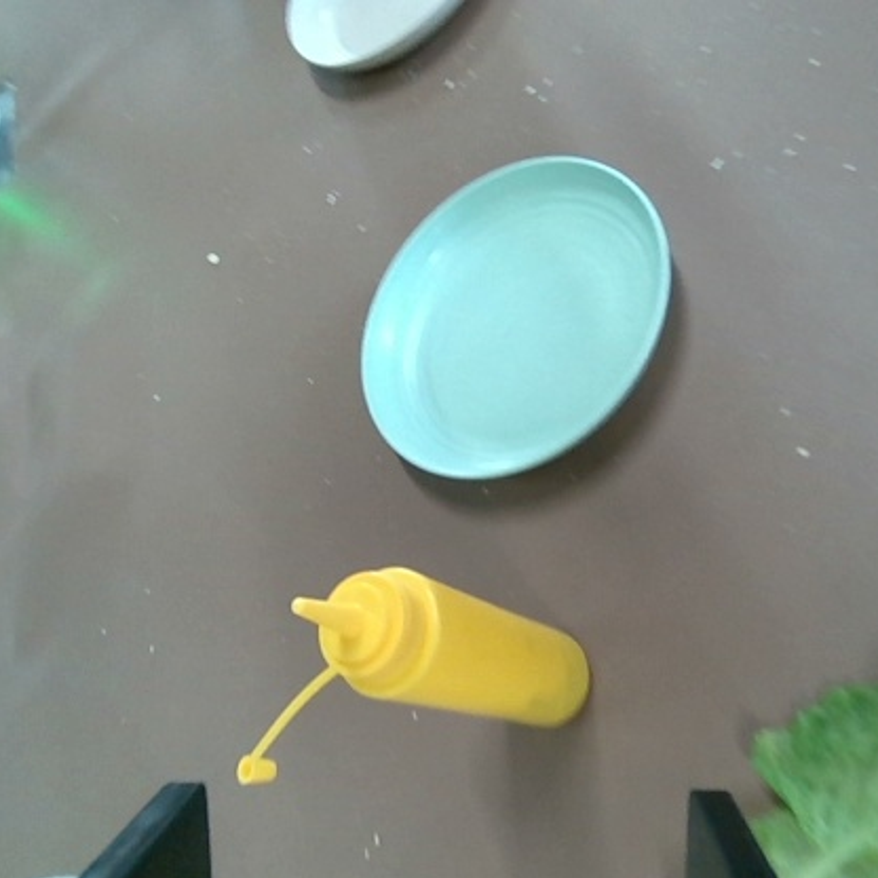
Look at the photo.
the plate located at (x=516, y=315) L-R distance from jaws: right by 0.7 inches
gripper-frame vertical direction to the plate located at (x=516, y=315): up
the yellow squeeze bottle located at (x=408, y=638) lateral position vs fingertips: left by 0.9 inches
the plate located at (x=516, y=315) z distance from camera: 19.0 inches
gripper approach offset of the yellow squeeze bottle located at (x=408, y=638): 4.6 inches
